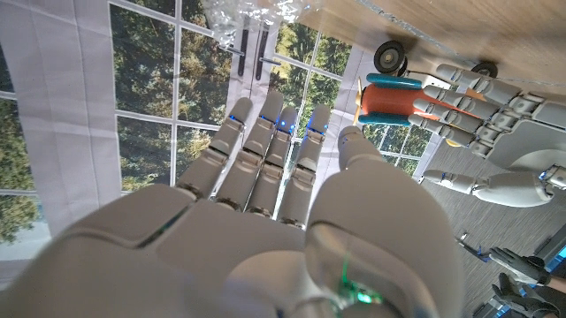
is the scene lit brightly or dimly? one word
brightly
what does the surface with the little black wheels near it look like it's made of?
it looks like it's made of light brown wood.
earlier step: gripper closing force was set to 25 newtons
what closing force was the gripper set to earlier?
25 newtons
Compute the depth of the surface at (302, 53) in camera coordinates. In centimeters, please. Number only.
52.9
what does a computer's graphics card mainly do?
renders images for the display
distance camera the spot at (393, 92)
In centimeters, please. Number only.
43.2
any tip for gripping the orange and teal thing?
hold it gently around the middle
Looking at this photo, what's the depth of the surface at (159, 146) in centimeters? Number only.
49.8
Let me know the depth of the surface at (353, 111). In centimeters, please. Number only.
67.2
